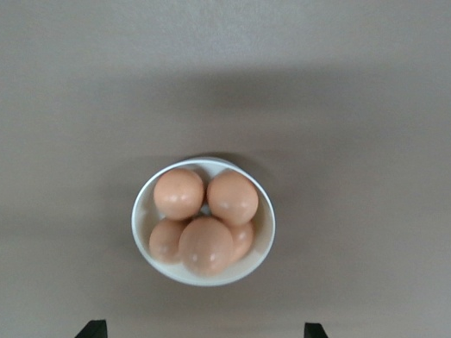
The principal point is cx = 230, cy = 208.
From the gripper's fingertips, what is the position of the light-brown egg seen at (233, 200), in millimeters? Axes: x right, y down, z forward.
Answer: [13, -66, 99]
